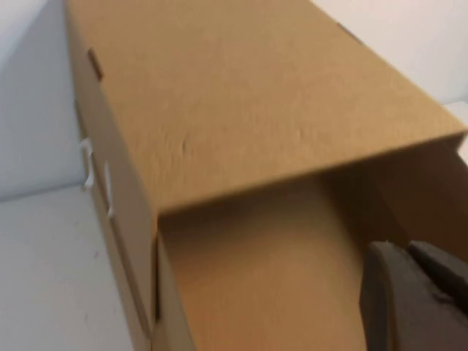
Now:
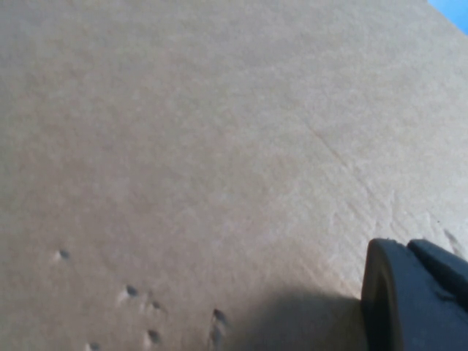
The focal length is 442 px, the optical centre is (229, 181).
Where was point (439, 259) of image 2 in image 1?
on the gripper
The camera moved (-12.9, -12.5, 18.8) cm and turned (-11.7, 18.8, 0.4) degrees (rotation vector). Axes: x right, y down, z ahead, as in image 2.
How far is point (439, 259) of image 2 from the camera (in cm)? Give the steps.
Same point in image 1: it moves with the camera, so can't triangulate
Estimated depth ≈ 10.1 cm
